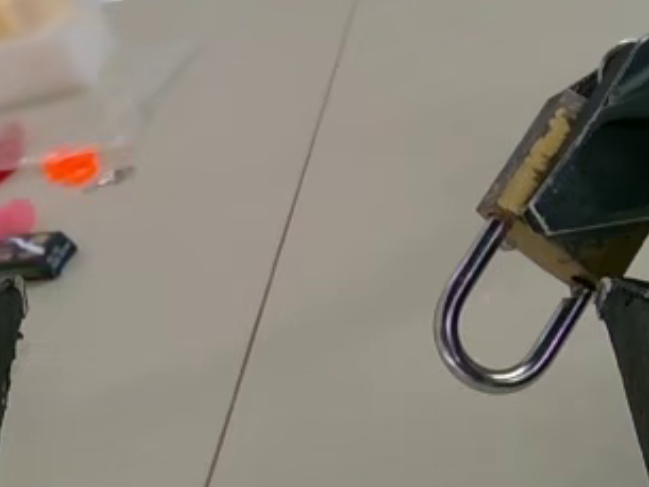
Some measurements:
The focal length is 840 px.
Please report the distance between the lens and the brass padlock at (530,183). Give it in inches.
Approximately 5 inches.
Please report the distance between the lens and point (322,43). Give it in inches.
Approximately 22 inches.
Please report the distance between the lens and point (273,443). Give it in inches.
Approximately 12 inches.
